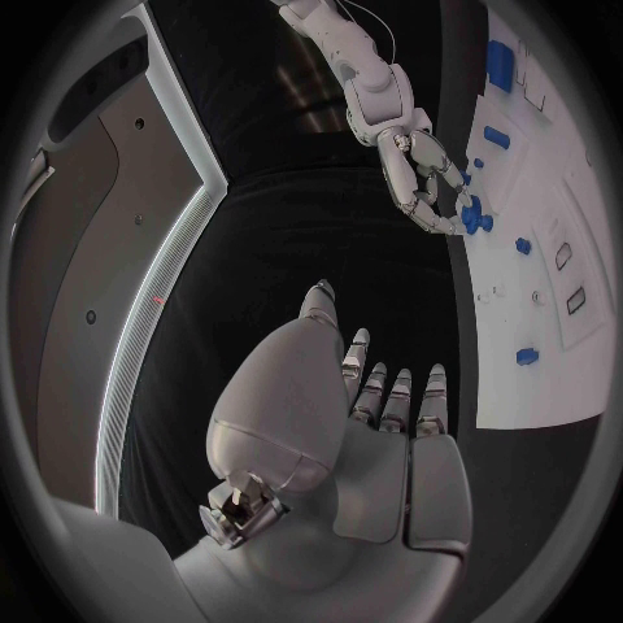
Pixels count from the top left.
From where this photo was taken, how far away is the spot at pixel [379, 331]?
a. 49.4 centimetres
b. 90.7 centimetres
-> a.
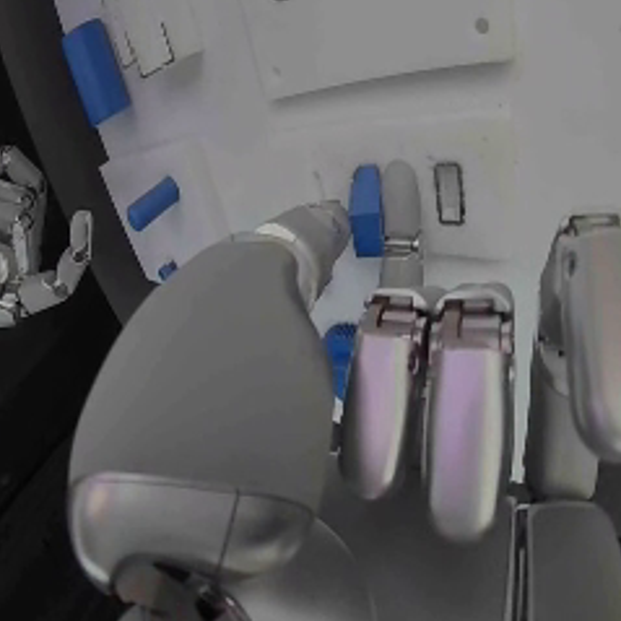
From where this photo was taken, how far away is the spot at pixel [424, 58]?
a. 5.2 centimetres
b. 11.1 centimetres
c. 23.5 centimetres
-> b.
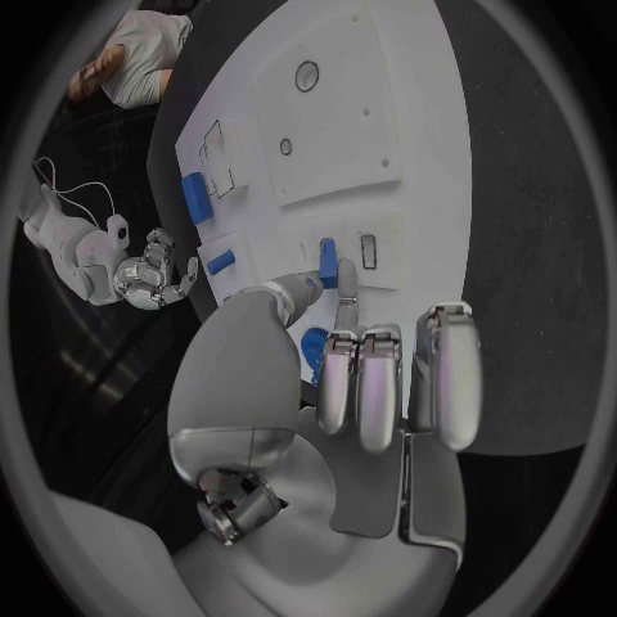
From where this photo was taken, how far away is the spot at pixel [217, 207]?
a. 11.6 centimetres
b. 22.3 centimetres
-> b.
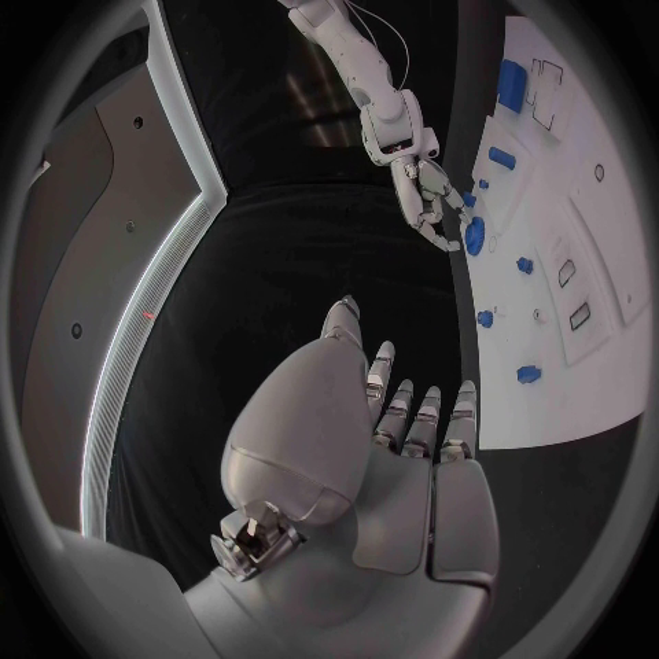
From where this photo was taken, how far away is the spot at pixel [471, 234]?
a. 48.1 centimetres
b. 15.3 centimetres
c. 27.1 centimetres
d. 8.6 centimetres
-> c.
